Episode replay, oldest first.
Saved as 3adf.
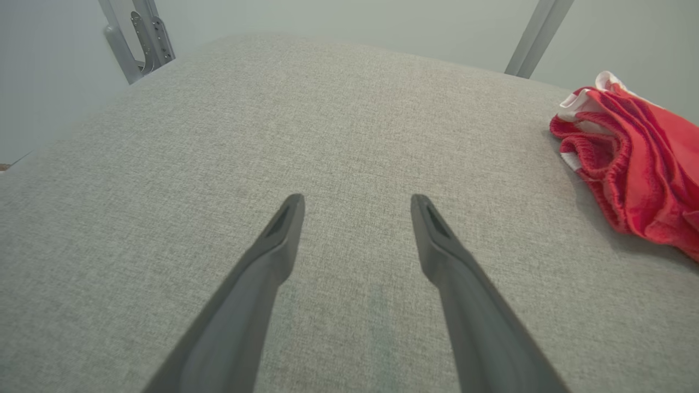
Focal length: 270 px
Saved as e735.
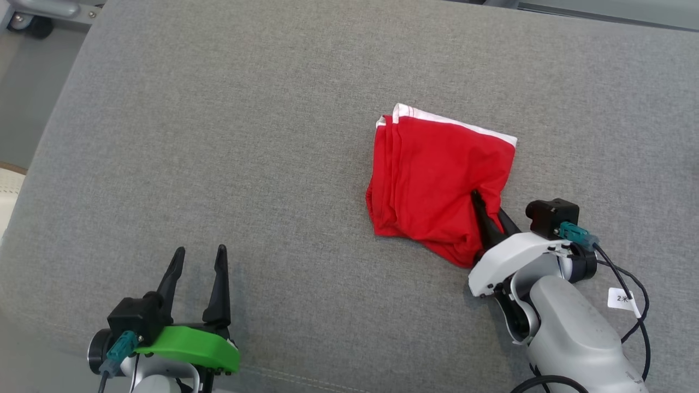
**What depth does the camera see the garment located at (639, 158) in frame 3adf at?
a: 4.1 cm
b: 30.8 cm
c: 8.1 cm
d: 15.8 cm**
d: 15.8 cm

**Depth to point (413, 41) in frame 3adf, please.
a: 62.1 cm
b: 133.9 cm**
a: 62.1 cm

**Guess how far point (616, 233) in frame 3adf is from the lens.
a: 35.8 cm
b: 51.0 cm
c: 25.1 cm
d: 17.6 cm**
d: 17.6 cm

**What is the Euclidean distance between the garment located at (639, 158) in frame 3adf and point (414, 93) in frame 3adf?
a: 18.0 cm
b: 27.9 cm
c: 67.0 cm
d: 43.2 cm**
a: 18.0 cm

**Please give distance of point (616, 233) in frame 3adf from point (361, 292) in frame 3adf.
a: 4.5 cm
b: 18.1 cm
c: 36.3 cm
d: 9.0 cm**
b: 18.1 cm

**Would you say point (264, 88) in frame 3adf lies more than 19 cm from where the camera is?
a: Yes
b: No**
a: Yes

